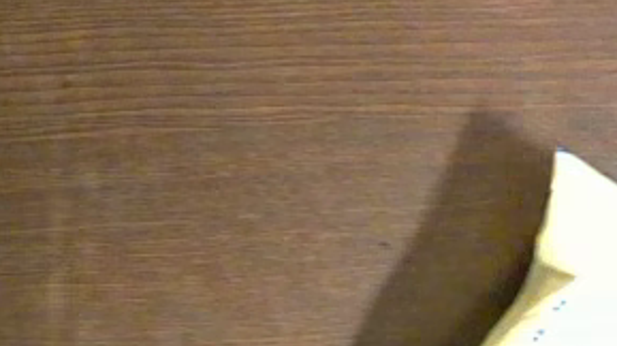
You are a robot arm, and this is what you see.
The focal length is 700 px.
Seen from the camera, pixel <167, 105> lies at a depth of 337 millimeters.
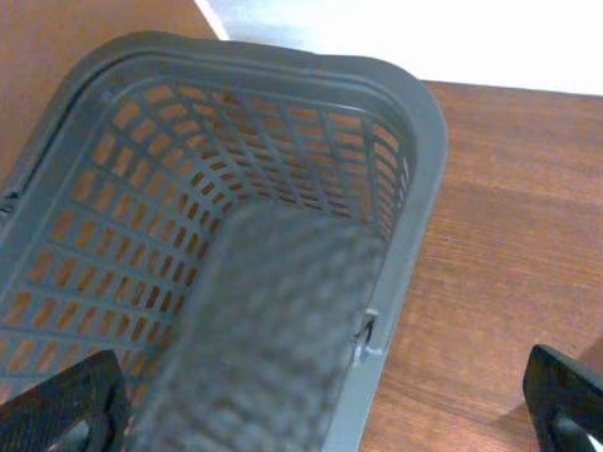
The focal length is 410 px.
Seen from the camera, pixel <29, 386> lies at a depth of 360 millimeters.
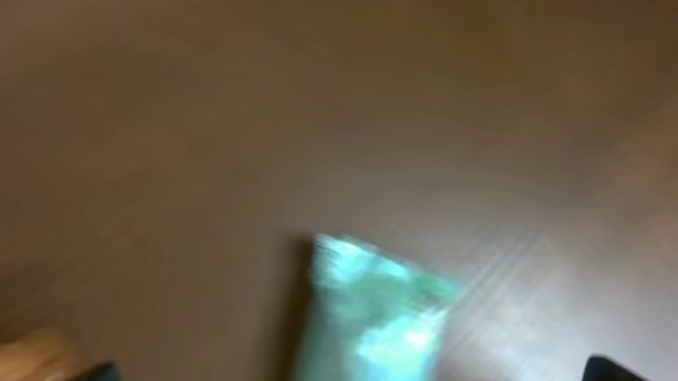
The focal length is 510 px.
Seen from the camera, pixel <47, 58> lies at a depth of 229 millimeters.
